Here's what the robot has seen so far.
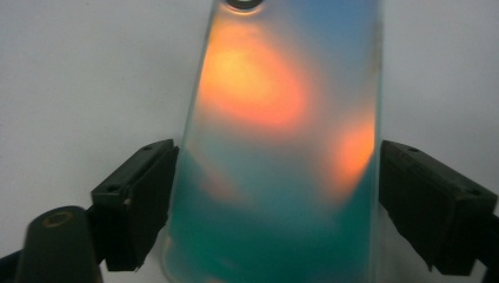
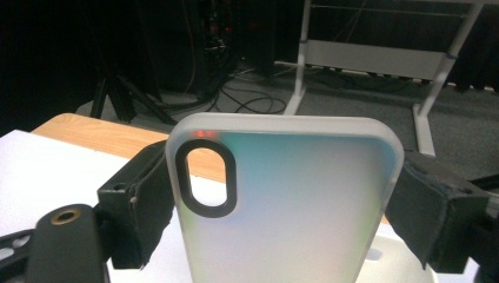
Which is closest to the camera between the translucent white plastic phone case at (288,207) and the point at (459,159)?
translucent white plastic phone case at (288,207)
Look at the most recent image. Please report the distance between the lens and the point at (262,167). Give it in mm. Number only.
72
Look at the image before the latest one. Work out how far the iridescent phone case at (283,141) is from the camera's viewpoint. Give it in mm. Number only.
91
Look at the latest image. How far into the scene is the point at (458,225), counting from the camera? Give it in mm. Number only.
64
